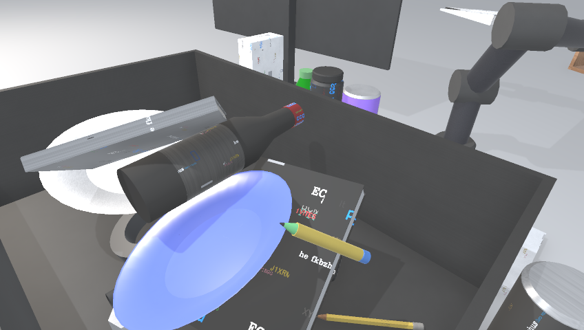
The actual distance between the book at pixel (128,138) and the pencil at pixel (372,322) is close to 30.8 cm.
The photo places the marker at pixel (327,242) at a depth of 28.2 cm.
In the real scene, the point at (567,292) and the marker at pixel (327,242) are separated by 19.3 cm, point to point.
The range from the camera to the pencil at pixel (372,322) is 36.4 cm.
